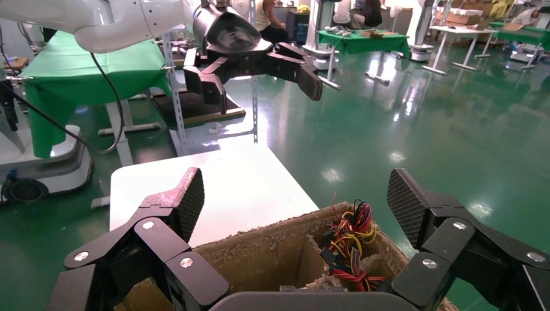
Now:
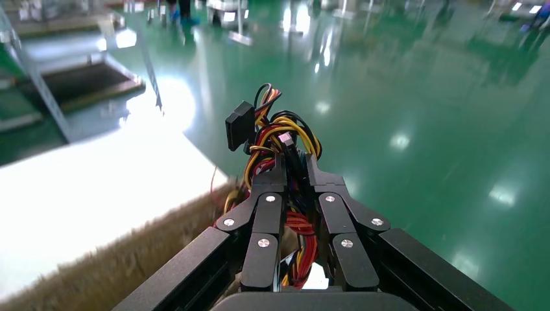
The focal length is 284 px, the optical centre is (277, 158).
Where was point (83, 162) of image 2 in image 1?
[205, 167]
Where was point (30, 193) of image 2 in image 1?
[168, 182]
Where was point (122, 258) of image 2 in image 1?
[270, 234]
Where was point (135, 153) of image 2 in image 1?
[243, 167]
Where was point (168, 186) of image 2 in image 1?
[268, 198]
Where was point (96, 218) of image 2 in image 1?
[213, 211]
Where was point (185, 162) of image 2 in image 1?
[282, 181]
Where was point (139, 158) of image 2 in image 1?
[246, 171]
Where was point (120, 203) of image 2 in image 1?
[231, 203]
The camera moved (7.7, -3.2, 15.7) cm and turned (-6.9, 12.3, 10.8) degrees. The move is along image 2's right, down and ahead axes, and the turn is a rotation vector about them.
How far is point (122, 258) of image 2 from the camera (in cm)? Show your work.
In image 1: (270, 234)
Lens distortion: small
With the camera's turn undone = (270, 234) rotated by (6.9, -12.3, -10.8) degrees = (220, 205)
Parallax in x = 220 − 122 = 98 px
Pixels from centre = 220 − 277 = -57 px
Depth = (focal length × move right − pixels from centre × move ahead) / parallax = (284 × 7.7 − (-57) × 15.7) / 98 = (2186.8 − (-894.9)) / 98 = 3081.7 / 98 = 31.4 cm
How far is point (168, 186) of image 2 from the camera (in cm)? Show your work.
In image 1: (268, 198)
Lens distortion: small
With the camera's turn undone = (268, 198) rotated by (6.9, -12.3, -10.8) degrees = (211, 171)
Parallax in x = 211 − 168 = 43 px
Pixels from centre = 211 − 277 = -66 px
Depth = (focal length × move right − pixels from centre × move ahead) / parallax = (284 × 7.7 − (-66) × 15.7) / 43 = (2186.8 − (-1036.2)) / 43 = 3223 / 43 = 75.0 cm
